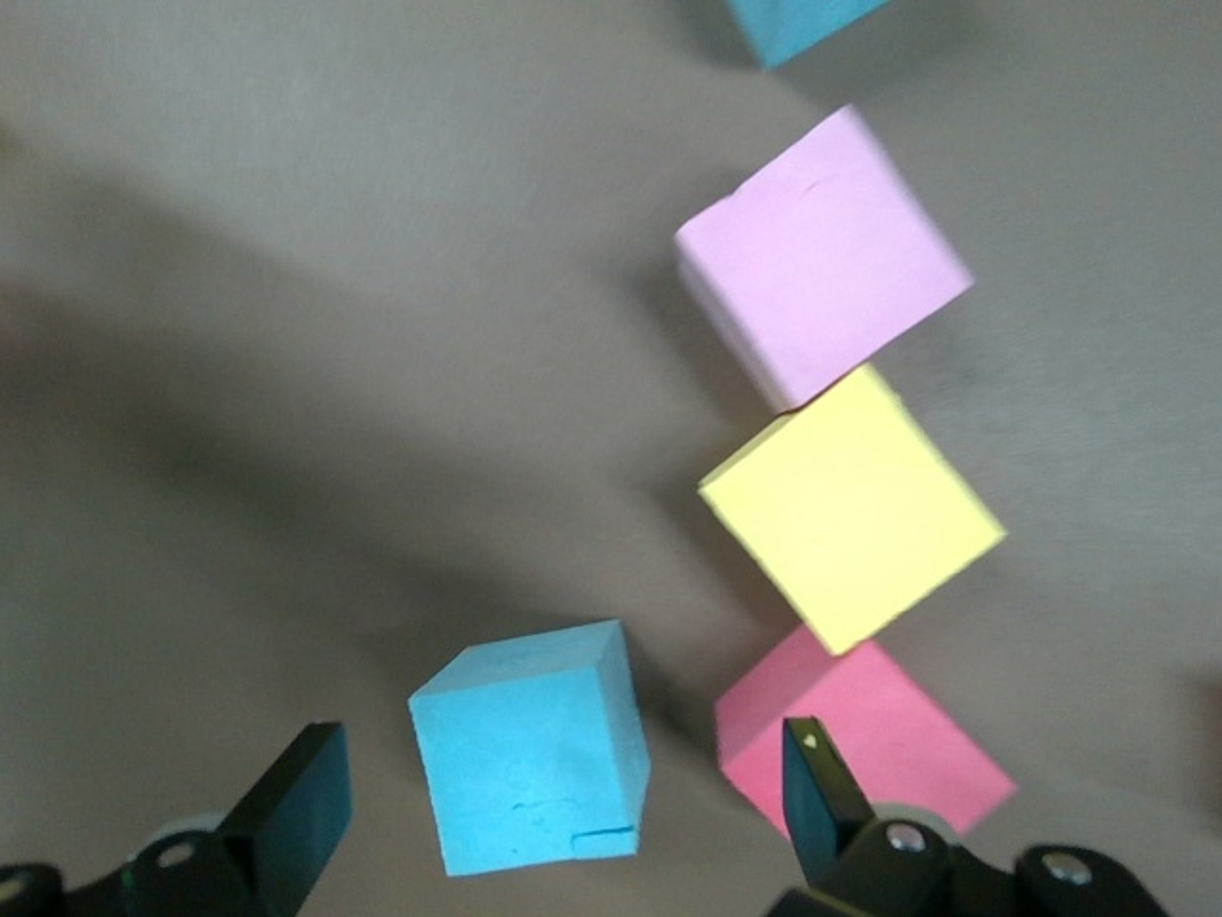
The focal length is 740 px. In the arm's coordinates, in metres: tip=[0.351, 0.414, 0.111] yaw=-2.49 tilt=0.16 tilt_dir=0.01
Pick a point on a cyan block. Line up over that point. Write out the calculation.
Cyan block: at (527, 725)
Going straight down, the gripper lands at: (609, 643)
Offset right in the image ~ -0.022 m
Offset up in the image ~ -0.019 m
Image right, in the arm's axes = (cos(yaw), sin(yaw)) = (cos(-2.49), sin(-2.49)) = (-0.795, -0.606)
Image up, in the arm's axes = (-sin(yaw), cos(yaw)) = (0.606, -0.795)
Move = offset right * image right + offset up * image up = -0.022 * (-0.795, -0.606) + (-0.019) * (0.606, -0.795) = (0.006, 0.028) m
Target = tip + move = (0.351, 0.414) + (0.006, 0.028) = (0.357, 0.442) m
Length of the move = sqrt(0.006**2 + 0.028**2) = 0.029 m
Lined up before the move (within 0.02 m)? 0.029 >= 0.02, so no
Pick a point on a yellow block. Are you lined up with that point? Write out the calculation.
Yellow block: at (842, 497)
Going straight down, the gripper lands at: (609, 643)
Offset right in the image ~ 0.070 m
Offset up in the image ~ 0.047 m
Image right, in the arm's axes = (cos(yaw), sin(yaw)) = (cos(-2.49), sin(-2.49)) = (-0.795, -0.606)
Image up, in the arm's axes = (-sin(yaw), cos(yaw)) = (0.606, -0.795)
Move = offset right * image right + offset up * image up = 0.070 * (-0.795, -0.606) + 0.047 * (0.606, -0.795) = (-0.027, -0.080) m
Target = tip + move = (0.351, 0.414) + (-0.027, -0.080) = (0.324, 0.334) m
Length of the move = sqrt((-0.027)**2 + (-0.080)**2) = 0.084 m
Lined up (within 0.02 m)? 0.084 >= 0.02, so no
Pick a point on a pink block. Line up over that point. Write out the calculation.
Pink block: at (821, 258)
Going straight down, the gripper lands at: (609, 643)
Offset right in the image ~ 0.065 m
Offset up in the image ~ 0.115 m
Image right, in the arm's axes = (cos(yaw), sin(yaw)) = (cos(-2.49), sin(-2.49)) = (-0.795, -0.606)
Image up, in the arm's axes = (-sin(yaw), cos(yaw)) = (0.606, -0.795)
Move = offset right * image right + offset up * image up = 0.065 * (-0.795, -0.606) + 0.115 * (0.606, -0.795) = (0.018, -0.131) m
Target = tip + move = (0.351, 0.414) + (0.018, -0.131) = (0.369, 0.283) m
Length of the move = sqrt(0.018**2 + (-0.131)**2) = 0.132 m
Lined up before the move (within 0.02 m)? 0.132 >= 0.02, so no
